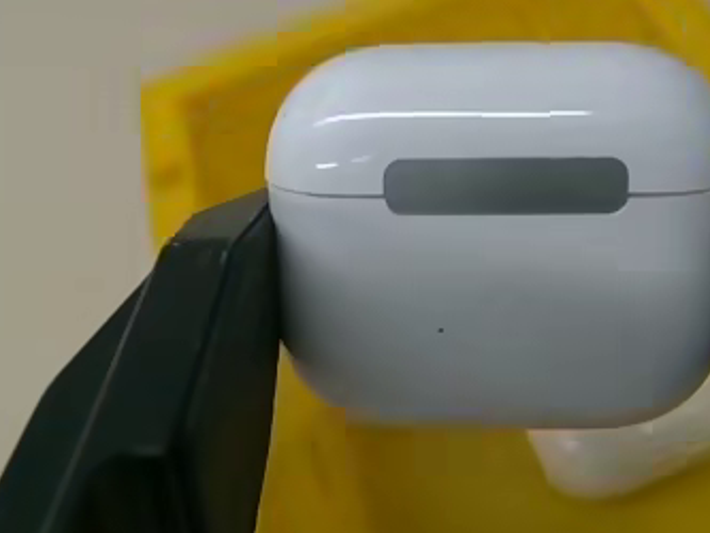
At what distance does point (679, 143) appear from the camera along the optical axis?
79mm

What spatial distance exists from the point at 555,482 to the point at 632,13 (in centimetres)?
9.9

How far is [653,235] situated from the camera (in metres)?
0.08

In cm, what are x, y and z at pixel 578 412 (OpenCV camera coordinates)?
(2.3, 1.5, 8.8)

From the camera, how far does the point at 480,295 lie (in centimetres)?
8.5

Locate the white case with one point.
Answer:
[499,308]

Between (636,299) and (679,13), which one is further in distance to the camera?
(679,13)

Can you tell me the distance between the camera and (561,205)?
0.268ft

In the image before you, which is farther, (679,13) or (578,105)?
(679,13)

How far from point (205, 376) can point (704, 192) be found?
5.0 centimetres

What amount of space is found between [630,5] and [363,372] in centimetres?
12.1

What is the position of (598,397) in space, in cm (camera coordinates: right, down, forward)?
(2.5, 1.3, 8.7)

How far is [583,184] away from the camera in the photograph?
3.18 inches

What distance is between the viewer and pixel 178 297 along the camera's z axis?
73mm

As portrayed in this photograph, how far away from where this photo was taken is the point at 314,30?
0.20 meters

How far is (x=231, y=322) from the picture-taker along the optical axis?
0.07 metres
